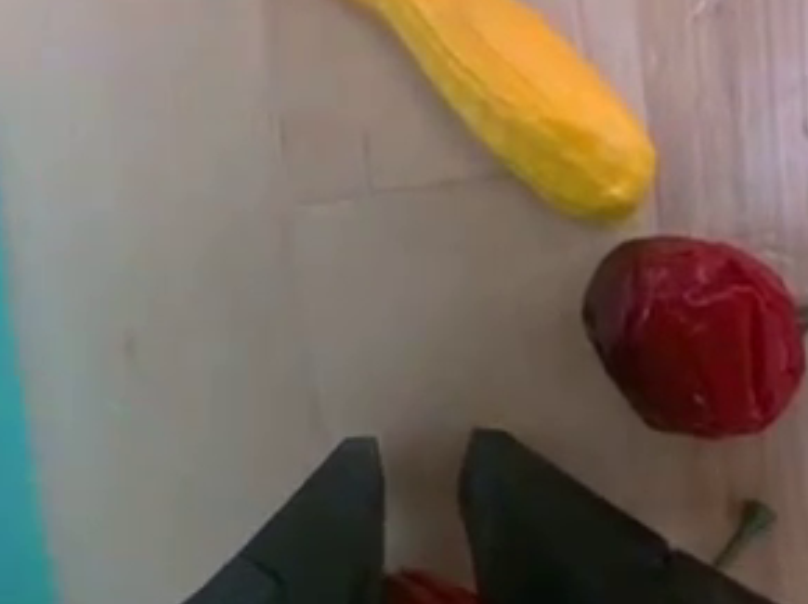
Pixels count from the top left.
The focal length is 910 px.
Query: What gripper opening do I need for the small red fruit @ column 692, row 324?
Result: 2 cm.
